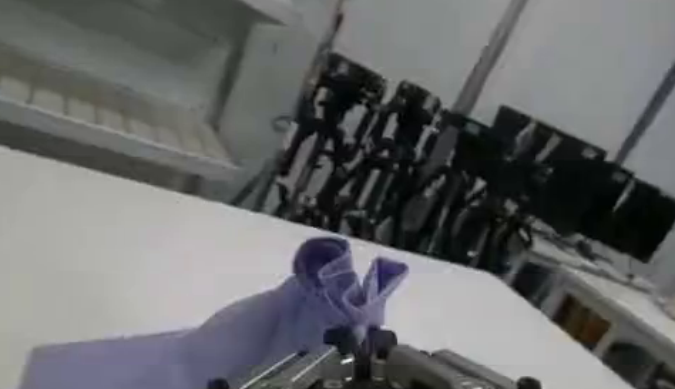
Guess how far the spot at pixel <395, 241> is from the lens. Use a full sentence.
The estimated depth of the spot at pixel <395, 241> from the camera is 163.4 cm.
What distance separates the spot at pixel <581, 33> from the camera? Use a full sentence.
The spot at pixel <581, 33> appears at a camera distance of 217.2 cm.
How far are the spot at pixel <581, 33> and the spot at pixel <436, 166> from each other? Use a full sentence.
As the crow flies, the spot at pixel <581, 33> to the spot at pixel <436, 166> is 109.4 cm.
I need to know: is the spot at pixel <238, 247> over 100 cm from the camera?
no
